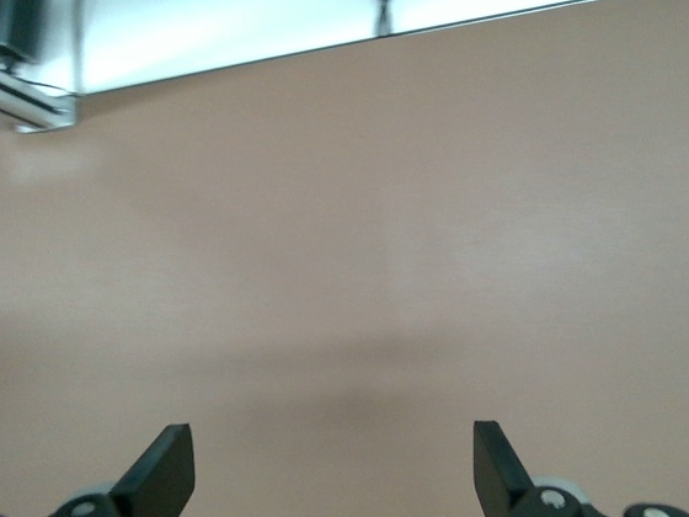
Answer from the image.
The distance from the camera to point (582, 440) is 47 cm.
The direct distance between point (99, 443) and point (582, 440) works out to 56 cm.
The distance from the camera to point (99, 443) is 60 cm.
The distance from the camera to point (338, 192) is 55 cm.
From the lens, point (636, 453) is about 46 cm away.
